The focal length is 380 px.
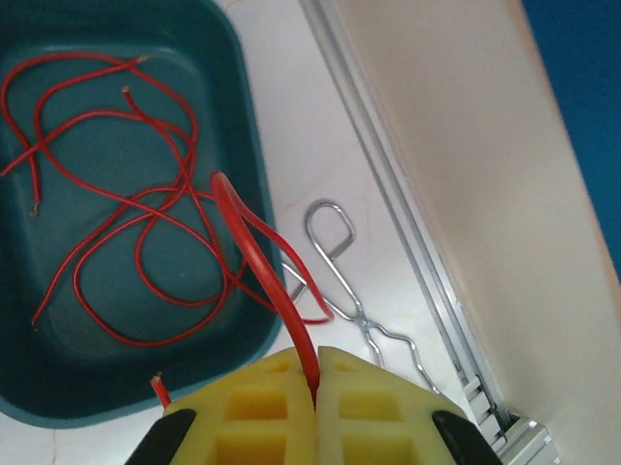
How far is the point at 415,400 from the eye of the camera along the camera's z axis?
6.7 cm

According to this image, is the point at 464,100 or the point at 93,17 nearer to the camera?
the point at 93,17

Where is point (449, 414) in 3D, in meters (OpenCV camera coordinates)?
(0.024, 0.030, 0.063)

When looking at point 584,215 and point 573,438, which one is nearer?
point 584,215

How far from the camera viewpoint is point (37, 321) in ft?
0.780

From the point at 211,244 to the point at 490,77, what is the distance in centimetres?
24.1

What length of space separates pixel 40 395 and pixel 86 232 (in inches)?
4.00

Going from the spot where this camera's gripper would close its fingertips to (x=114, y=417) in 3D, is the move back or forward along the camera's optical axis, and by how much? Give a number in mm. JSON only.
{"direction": "forward", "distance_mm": 109}

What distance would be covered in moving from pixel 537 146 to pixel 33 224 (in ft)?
1.146

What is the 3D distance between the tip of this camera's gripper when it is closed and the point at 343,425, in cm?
3.4

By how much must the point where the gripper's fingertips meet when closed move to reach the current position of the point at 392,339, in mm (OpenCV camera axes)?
(74, 63, 249)

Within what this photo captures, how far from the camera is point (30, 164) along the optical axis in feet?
0.786

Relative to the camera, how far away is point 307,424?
0.199 feet

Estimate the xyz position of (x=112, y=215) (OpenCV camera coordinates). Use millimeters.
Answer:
(-132, -11, 254)

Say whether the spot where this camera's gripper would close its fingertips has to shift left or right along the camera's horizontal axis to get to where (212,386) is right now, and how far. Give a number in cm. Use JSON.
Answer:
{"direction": "left", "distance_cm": 2.0}

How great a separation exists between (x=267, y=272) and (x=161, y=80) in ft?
0.824

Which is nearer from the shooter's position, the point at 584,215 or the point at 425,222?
the point at 584,215

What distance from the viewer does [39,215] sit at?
244mm

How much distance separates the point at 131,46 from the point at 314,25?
163 millimetres

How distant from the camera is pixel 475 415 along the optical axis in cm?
40.2

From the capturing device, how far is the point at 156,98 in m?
0.273

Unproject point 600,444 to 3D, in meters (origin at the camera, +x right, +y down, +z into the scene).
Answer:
(0.274, 0.199, 0.356)

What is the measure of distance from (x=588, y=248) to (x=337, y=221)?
0.621 ft

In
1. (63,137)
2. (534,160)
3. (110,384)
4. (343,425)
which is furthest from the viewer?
(534,160)

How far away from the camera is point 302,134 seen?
1.048ft

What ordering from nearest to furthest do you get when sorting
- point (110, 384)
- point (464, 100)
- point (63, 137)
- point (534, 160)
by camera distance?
point (110, 384)
point (63, 137)
point (534, 160)
point (464, 100)

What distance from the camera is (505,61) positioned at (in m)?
0.266
